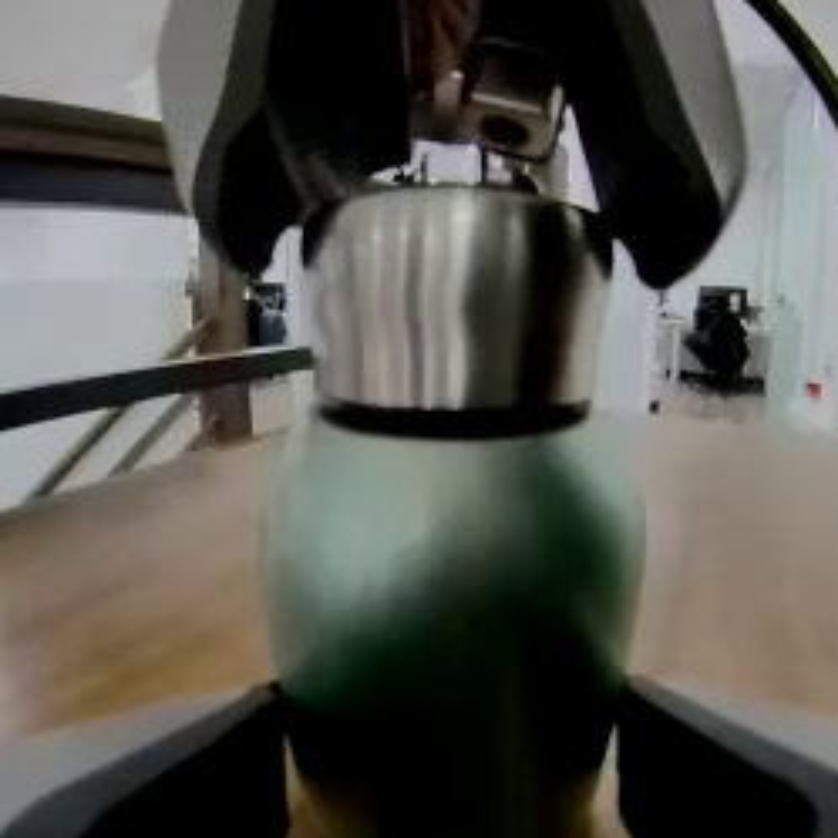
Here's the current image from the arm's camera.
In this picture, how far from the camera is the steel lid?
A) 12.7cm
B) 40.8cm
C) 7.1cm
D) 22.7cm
C
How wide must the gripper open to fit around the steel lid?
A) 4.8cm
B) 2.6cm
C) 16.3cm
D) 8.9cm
A
